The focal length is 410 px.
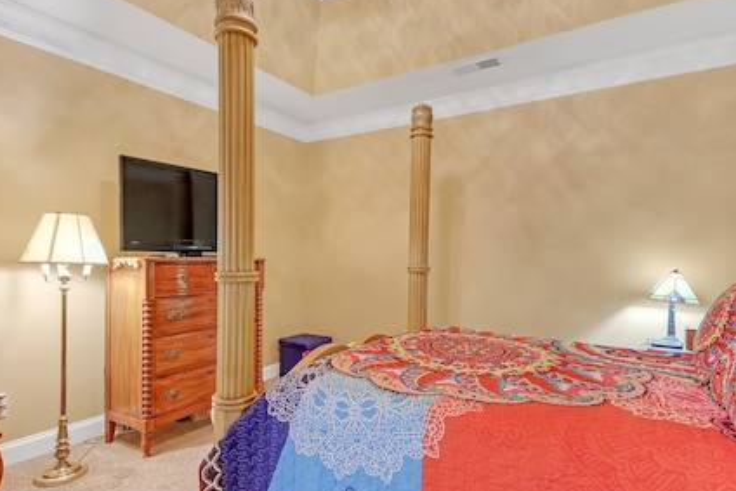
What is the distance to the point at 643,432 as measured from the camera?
3.35 feet

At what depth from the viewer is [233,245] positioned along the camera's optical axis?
1.53 m

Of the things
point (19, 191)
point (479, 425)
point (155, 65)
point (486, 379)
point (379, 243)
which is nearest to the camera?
point (479, 425)

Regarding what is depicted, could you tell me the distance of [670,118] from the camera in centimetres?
283

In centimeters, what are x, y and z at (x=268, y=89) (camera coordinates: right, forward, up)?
(-83, 353, 132)

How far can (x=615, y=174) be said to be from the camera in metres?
3.00

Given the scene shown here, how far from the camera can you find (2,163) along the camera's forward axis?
241 centimetres

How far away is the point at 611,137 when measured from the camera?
3.02 metres

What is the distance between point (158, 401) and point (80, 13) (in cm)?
237

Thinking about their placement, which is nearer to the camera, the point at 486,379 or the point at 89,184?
the point at 486,379

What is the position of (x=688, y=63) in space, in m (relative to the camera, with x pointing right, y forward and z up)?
(2.19, 2.77, 1.24)

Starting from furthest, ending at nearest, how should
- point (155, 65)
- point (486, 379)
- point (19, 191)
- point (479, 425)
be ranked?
point (155, 65) > point (19, 191) > point (486, 379) > point (479, 425)

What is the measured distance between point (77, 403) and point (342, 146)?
9.98 ft

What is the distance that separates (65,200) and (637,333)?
3932 mm

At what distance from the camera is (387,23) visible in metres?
3.15

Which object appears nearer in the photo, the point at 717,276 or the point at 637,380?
the point at 637,380

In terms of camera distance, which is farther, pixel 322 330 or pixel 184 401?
pixel 322 330

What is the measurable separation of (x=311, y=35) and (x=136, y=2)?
1.36m

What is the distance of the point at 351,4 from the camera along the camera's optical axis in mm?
3230

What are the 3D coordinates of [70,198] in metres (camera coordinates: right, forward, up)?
(-1.88, 2.68, 0.30)

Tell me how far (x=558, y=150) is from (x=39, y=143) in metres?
3.54

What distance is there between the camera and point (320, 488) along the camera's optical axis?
125cm

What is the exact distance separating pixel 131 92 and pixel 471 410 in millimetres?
3094
